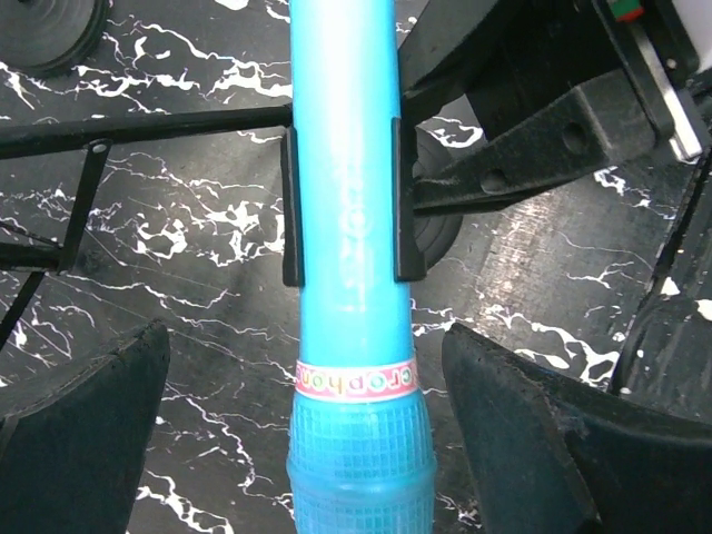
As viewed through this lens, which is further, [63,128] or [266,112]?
[266,112]

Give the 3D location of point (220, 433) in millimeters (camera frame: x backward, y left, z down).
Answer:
(-347, 100, 123)

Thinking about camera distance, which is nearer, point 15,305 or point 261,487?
point 15,305

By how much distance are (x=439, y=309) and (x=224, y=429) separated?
0.180 m

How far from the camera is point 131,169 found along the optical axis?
0.353 meters

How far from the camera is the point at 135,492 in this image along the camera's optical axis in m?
0.117

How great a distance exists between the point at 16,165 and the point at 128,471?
1.160 ft

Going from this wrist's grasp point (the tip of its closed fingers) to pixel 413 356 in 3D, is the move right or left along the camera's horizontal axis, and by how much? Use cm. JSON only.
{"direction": "right", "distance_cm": 3.2}

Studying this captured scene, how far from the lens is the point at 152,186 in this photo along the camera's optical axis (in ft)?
1.155

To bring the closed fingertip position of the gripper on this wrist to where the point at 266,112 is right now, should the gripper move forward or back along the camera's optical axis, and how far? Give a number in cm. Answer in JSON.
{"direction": "forward", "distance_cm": 15.3}

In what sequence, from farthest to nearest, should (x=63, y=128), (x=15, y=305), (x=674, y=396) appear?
(x=674, y=396) → (x=15, y=305) → (x=63, y=128)

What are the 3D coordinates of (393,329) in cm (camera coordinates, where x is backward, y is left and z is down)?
(-13.3, -1.0, 1.7)

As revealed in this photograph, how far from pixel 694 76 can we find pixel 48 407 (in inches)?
6.37

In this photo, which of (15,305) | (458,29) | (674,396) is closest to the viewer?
(458,29)

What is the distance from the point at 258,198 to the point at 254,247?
36 millimetres

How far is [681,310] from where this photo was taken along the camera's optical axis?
33.3 cm

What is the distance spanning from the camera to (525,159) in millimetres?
146

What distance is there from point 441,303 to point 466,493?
0.133 meters

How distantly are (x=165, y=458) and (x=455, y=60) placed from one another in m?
0.334

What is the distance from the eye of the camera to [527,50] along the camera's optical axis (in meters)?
0.157

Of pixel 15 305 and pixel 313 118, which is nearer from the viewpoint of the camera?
pixel 313 118

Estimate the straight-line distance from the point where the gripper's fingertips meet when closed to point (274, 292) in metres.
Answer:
0.202

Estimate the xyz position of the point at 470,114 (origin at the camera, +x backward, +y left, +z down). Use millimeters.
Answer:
(-340, -78, -105)

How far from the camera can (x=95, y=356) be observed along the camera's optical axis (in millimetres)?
103

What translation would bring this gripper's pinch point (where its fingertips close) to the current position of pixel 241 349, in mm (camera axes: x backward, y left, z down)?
(-198, 68, 42)

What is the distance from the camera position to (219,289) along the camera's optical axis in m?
0.348

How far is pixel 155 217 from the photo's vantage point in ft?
1.154
